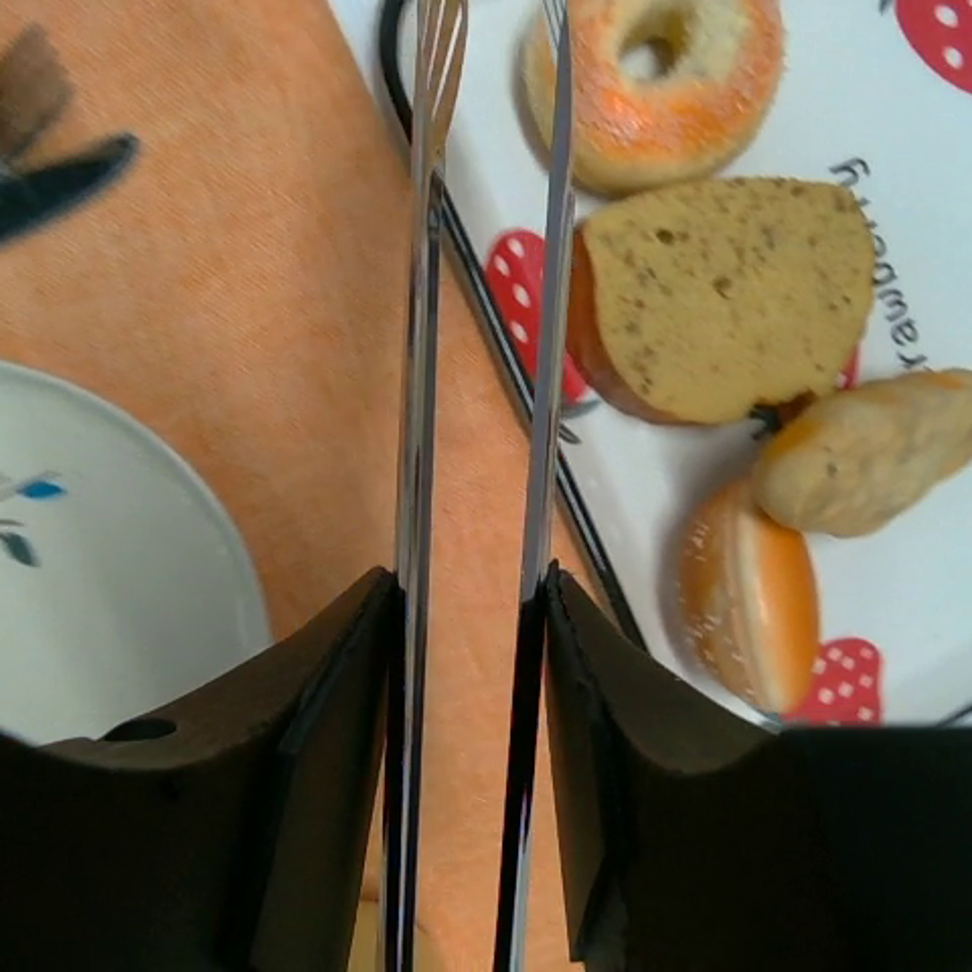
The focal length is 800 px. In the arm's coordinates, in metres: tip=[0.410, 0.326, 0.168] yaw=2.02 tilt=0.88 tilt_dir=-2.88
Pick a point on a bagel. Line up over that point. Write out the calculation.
Bagel: pixel (655, 61)
Going straight down, the gripper lands at: (397, 531)
Offset right in the picture: about 0.085 m
Offset up in the picture: about 0.165 m
Picture right, in the arm's axes = (cos(yaw), sin(yaw)) = (cos(2.02), sin(2.02)) = (-0.434, 0.901)
Picture up, in the arm's axes = (-sin(yaw), cos(yaw)) = (-0.901, -0.434)
Move = offset right * picture right + offset up * picture up = 0.085 * (-0.434, 0.901) + 0.165 * (-0.901, -0.434) = (-0.186, 0.005) m
New position = tip + move = (0.410, 0.326) + (-0.186, 0.005) = (0.224, 0.331) m
Length of the move = sqrt((-0.186)^2 + 0.005^2) = 0.186 m
Lined up already (within 0.02 m)? 0.186 >= 0.02, so no
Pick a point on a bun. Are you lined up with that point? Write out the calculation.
Bun: pixel (746, 598)
Going straight down, the gripper lands at: (397, 531)
Offset right in the picture: about 0.114 m
Offset up in the picture: about -0.021 m
Picture right, in the arm's axes = (cos(yaw), sin(yaw)) = (cos(2.02), sin(2.02)) = (-0.434, 0.901)
Picture up, in the arm's axes = (-sin(yaw), cos(yaw)) = (-0.901, -0.434)
Move = offset right * picture right + offset up * picture up = 0.114 * (-0.434, 0.901) + (-0.021) * (-0.901, -0.434) = (-0.031, 0.112) m
New position = tip + move = (0.410, 0.326) + (-0.031, 0.112) = (0.379, 0.438) m
Length of the move = sqrt((-0.031)^2 + 0.112^2) = 0.116 m
Lined up (within 0.02 m)? 0.116 >= 0.02, so no
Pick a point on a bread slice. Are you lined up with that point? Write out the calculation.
Bread slice: pixel (725, 294)
Going straight down, the gripper lands at: (397, 531)
Offset right in the picture: about 0.115 m
Offset up in the picture: about 0.087 m
Picture right, in the arm's axes = (cos(yaw), sin(yaw)) = (cos(2.02), sin(2.02)) = (-0.434, 0.901)
Picture up, in the arm's axes = (-sin(yaw), cos(yaw)) = (-0.901, -0.434)
Move = offset right * picture right + offset up * picture up = 0.115 * (-0.434, 0.901) + 0.087 * (-0.901, -0.434) = (-0.128, 0.066) m
New position = tip + move = (0.410, 0.326) + (-0.128, 0.066) = (0.282, 0.392) m
Length of the move = sqrt((-0.128)^2 + 0.066^2) = 0.144 m
Lined up (within 0.02 m)? 0.144 >= 0.02, so no
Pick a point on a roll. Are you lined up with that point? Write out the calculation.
Roll: pixel (877, 450)
Going straight down, the gripper lands at: (397, 531)
Offset right in the picture: about 0.145 m
Offset up in the picture: about 0.030 m
Picture right, in the arm's axes = (cos(yaw), sin(yaw)) = (cos(2.02), sin(2.02)) = (-0.434, 0.901)
Picture up, in the arm's axes = (-sin(yaw), cos(yaw)) = (-0.901, -0.434)
Move = offset right * picture right + offset up * picture up = 0.145 * (-0.434, 0.901) + 0.030 * (-0.901, -0.434) = (-0.090, 0.118) m
New position = tip + move = (0.410, 0.326) + (-0.090, 0.118) = (0.320, 0.444) m
Length of the move = sqrt((-0.090)^2 + 0.118^2) = 0.148 m
Lined up (within 0.02 m)? 0.148 >= 0.02, so no
